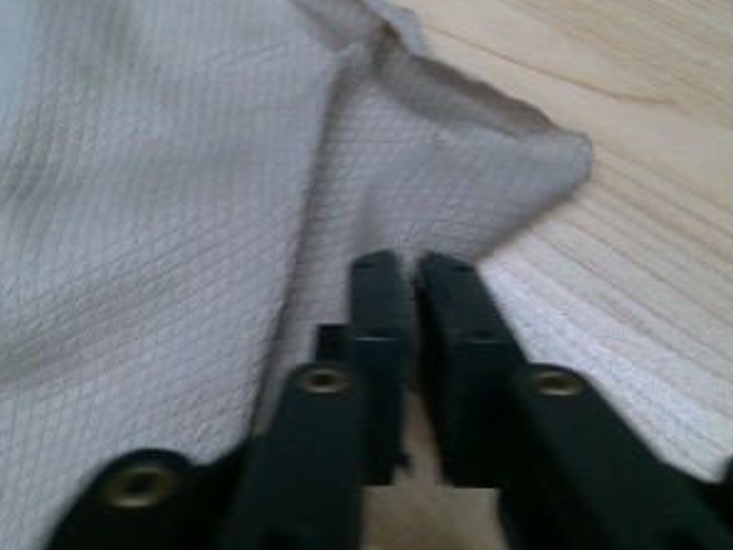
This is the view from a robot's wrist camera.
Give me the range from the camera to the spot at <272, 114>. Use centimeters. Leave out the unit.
11.1
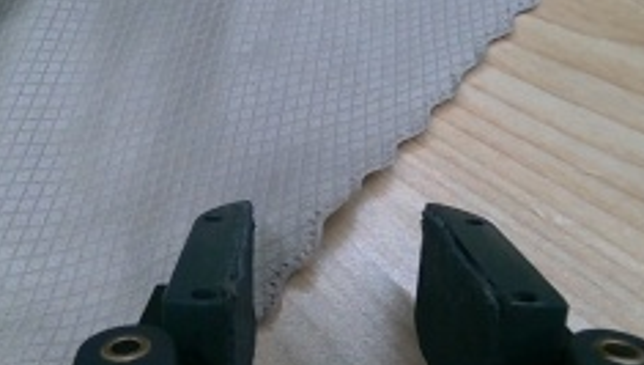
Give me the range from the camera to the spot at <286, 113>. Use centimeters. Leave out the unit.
13.6
